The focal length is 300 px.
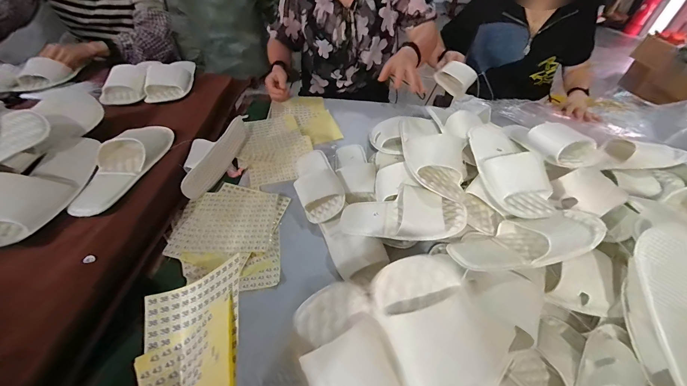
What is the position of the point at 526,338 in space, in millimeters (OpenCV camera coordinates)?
(257, 204, 418)

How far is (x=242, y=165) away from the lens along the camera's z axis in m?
0.746

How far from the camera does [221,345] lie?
32.8cm

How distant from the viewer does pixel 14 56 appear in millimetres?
1116

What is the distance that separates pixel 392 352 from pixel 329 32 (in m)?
0.966

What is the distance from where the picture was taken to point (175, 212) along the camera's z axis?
0.631 metres

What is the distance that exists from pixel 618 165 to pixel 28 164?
47.20 inches

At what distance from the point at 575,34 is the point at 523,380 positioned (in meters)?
1.200

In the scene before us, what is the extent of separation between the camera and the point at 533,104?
94.3 cm

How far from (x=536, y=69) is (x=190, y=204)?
1.290 m

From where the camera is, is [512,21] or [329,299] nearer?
[329,299]

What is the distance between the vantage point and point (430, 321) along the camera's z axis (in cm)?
31.4

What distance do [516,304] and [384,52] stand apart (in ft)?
2.927

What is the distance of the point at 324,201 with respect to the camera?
2.179ft

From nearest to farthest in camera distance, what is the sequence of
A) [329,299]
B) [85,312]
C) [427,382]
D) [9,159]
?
[427,382] < [329,299] < [85,312] < [9,159]

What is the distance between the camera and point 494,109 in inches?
38.00

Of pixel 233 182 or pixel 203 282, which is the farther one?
pixel 233 182

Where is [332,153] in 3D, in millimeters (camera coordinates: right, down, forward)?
(-30, -111, 827)

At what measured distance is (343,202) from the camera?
0.650m

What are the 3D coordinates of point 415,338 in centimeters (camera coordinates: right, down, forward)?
(7.4, 15.1, 30.8)

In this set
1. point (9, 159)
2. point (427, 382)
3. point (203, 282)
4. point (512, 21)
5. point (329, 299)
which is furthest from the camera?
point (512, 21)

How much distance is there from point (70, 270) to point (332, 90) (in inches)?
35.23
